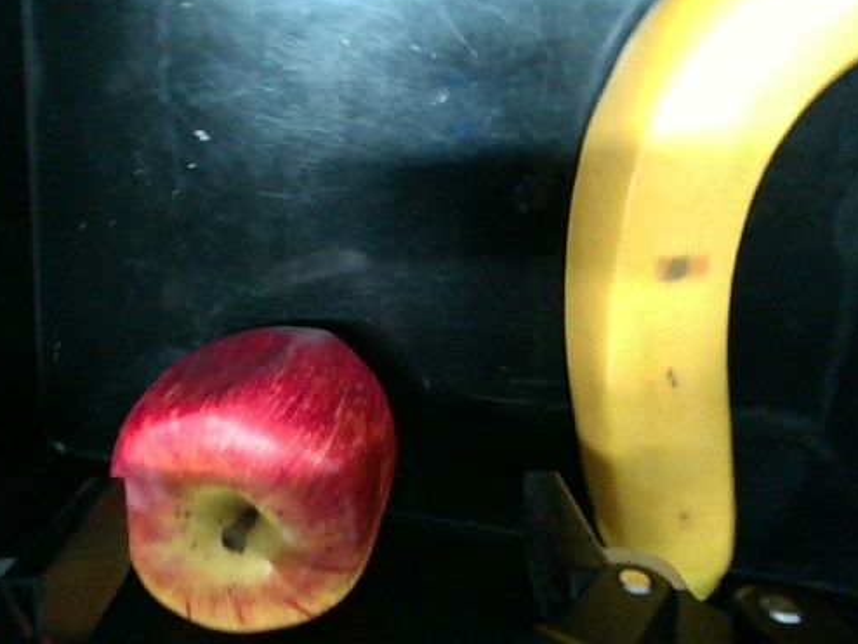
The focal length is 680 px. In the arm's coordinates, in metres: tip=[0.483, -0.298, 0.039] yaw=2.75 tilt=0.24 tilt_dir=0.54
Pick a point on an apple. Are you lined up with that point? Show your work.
Apple: at (252, 479)
Going straight down, the gripper lands at: (329, 489)
Error right in the picture ≈ -0.013 m
Error up in the picture ≈ 0.014 m
Picture right, in the arm's axes = (cos(yaw), sin(yaw)) = (cos(2.75), sin(2.75)) = (-0.924, 0.382)
Picture up, in the arm's axes = (-sin(yaw), cos(yaw)) = (-0.382, -0.924)
Move = error right × picture right + error up × picture up = -0.013 × (-0.924, 0.382) + 0.014 × (-0.382, -0.924) = (0.007, -0.018) m
Target = tip + move = (0.483, -0.298) + (0.007, -0.018) = (0.490, -0.316) m
Distance to move = √(0.007² + (-0.018)²) = 0.019 m
Lined up (within 0.02 m)? 0.019 < 0.02, so yes
